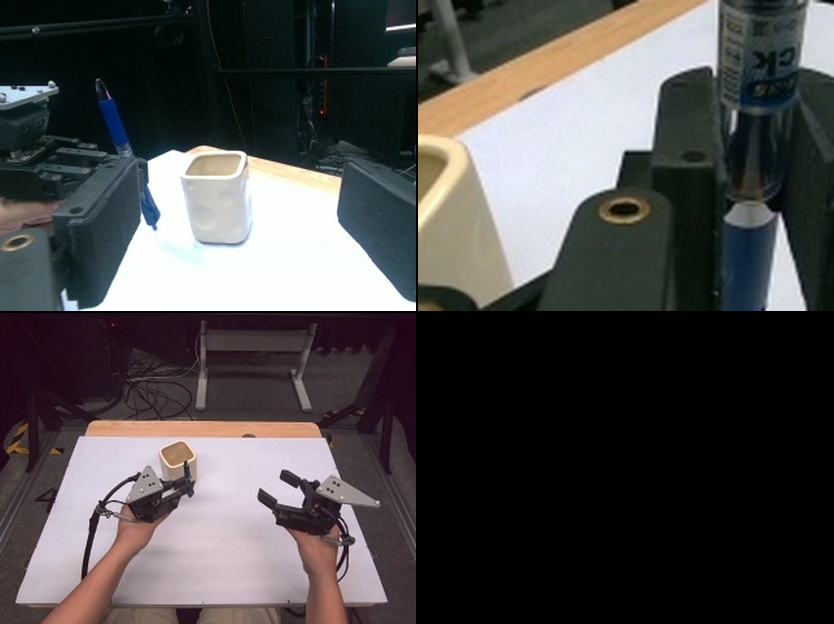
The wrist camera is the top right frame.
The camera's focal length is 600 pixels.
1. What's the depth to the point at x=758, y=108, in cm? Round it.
8cm
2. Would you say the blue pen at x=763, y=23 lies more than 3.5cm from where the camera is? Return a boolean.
True
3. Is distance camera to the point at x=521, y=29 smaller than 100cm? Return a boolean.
False
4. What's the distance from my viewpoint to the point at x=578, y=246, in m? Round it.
0.07m
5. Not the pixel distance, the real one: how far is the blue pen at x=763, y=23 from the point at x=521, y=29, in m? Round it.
2.25m
